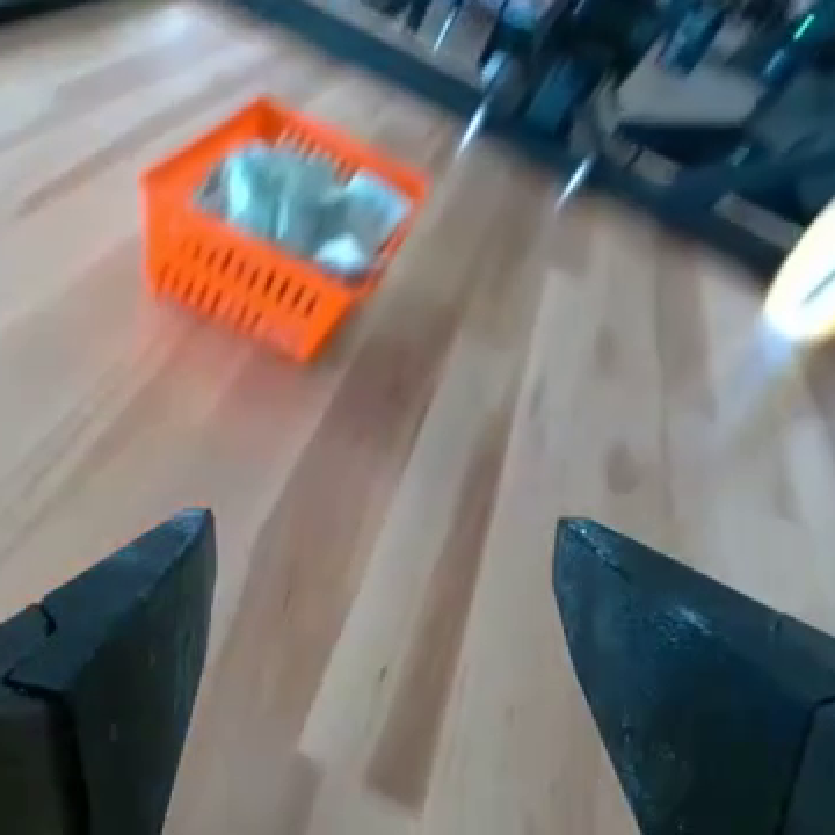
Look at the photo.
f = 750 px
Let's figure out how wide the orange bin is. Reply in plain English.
roughly 119 millimeters
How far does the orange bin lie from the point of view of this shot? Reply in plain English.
It's 346 millimeters away.
